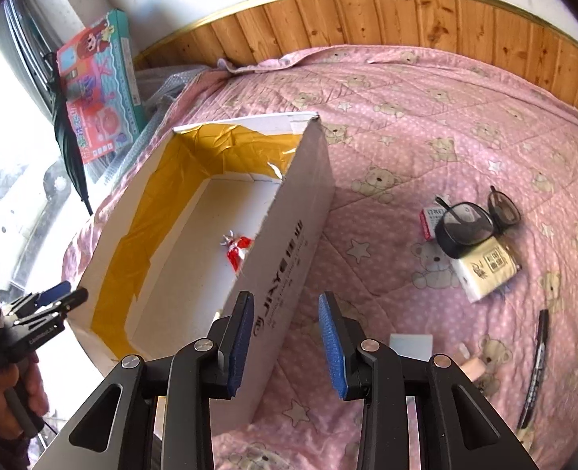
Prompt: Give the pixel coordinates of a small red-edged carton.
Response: (430, 219)

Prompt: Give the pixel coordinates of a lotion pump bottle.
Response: I can't tell, because I don't see any lotion pump bottle.

